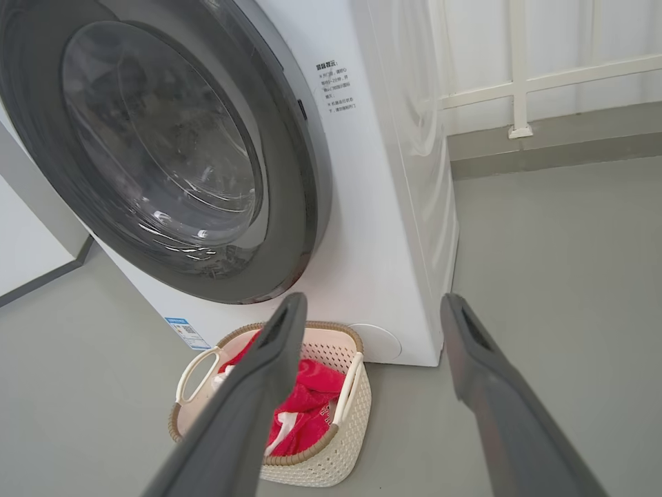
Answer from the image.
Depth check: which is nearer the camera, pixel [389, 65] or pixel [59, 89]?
pixel [389, 65]
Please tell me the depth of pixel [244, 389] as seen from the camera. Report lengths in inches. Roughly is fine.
3
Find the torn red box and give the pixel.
no torn red box visible
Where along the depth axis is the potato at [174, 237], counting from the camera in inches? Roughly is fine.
no potato visible
